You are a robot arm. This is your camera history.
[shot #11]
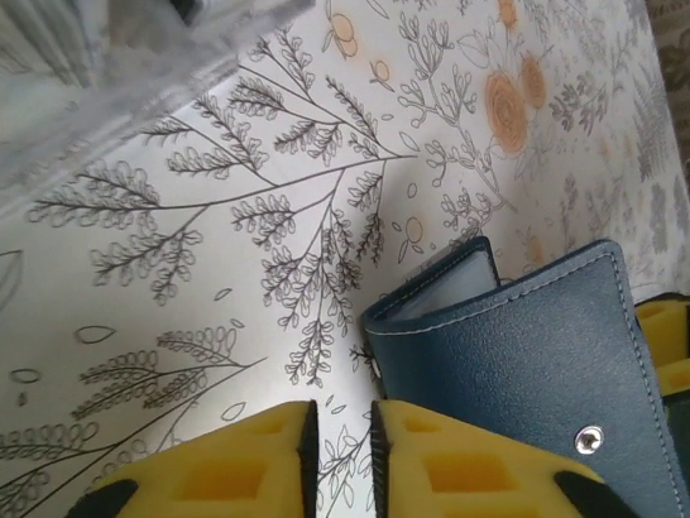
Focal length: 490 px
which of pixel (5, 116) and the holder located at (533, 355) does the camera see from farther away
holder located at (533, 355)
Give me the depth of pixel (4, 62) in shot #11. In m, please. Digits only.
0.086
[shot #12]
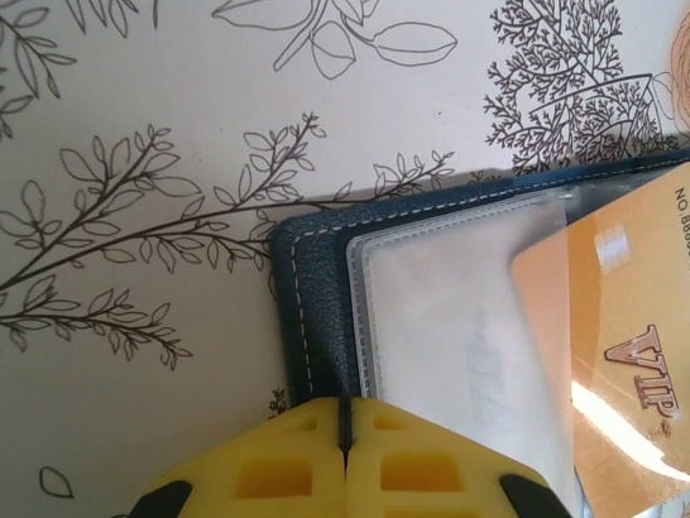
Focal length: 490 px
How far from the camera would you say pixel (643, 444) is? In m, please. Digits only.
0.133
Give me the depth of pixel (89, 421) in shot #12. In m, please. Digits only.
0.077
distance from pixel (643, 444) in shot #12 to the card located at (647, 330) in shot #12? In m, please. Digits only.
0.032
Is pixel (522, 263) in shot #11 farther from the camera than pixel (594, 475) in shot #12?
Yep
